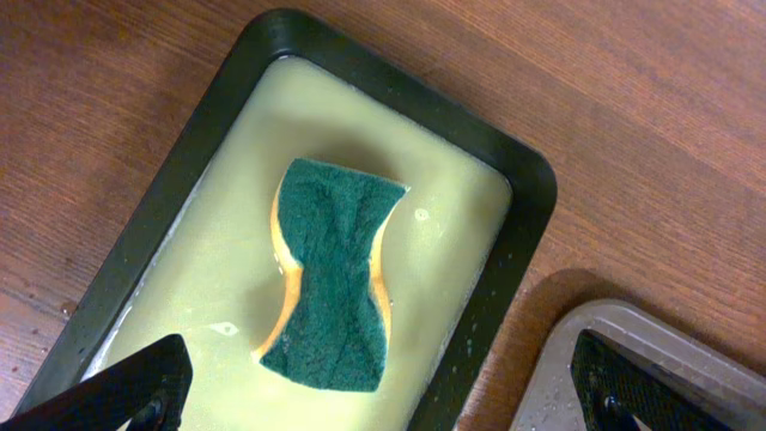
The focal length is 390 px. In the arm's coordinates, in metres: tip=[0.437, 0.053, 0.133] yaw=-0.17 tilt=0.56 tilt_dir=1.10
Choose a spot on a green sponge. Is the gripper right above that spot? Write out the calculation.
Green sponge: at (326, 346)
Where the gripper would land: (344, 295)
Error right in the image ≈ -0.009 m
Error up in the image ≈ -0.026 m
Image right, in the arm's axes = (cos(yaw), sin(yaw)) = (cos(-0.17), sin(-0.17)) = (0.986, -0.169)
Image up, in the arm's axes = (-sin(yaw), cos(yaw)) = (0.169, 0.986)
Move = error right × image right + error up × image up = -0.009 × (0.986, -0.169) + (-0.026) × (0.169, 0.986) = (-0.013, -0.024) m
Goal = tip + move = (0.437, 0.053) + (-0.013, -0.024) = (0.424, 0.029) m
Distance to move = √((-0.013)² + (-0.024)²) = 0.027 m
Lined up (within 0.02 m)? 0.027 ≥ 0.02, so no
